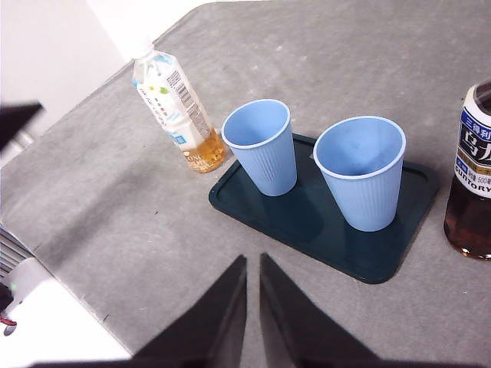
> how wide is the blue cup at [256, 130], more than 30 mm? Yes or no?
Yes
